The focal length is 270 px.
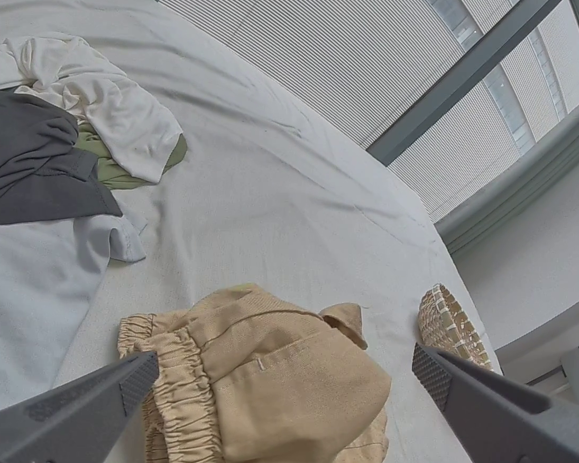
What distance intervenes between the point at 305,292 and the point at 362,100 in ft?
4.027

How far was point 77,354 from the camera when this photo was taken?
0.177m

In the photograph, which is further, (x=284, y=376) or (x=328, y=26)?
(x=328, y=26)

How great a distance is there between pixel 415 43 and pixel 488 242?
147.2 cm

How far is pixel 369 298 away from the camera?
50.8cm

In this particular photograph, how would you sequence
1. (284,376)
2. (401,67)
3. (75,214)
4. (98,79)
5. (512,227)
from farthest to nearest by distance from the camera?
(512,227), (401,67), (98,79), (75,214), (284,376)

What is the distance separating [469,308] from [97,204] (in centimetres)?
122.0

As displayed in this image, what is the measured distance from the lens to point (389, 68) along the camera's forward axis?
3.872 ft

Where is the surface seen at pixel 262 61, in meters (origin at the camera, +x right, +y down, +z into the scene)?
(-0.122, -0.775, 1.109)

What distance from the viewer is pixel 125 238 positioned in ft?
0.796

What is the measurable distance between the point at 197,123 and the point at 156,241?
28.1cm

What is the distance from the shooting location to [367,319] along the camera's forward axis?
0.466 meters

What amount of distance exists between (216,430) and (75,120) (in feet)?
1.115

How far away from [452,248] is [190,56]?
1964 millimetres

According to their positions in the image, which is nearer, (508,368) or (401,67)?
(401,67)

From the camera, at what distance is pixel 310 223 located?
1.722ft

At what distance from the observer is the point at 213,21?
95.4 centimetres

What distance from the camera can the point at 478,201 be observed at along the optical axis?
5.148 ft

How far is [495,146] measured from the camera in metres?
1.411

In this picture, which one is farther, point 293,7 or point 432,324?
point 293,7

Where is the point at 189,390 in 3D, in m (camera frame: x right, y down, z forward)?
(-0.053, 0.086, 0.130)

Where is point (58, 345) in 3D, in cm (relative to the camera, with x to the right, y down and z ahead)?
(-18.0, 9.3, 16.5)

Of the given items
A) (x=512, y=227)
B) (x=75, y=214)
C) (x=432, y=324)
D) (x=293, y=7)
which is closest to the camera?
(x=75, y=214)
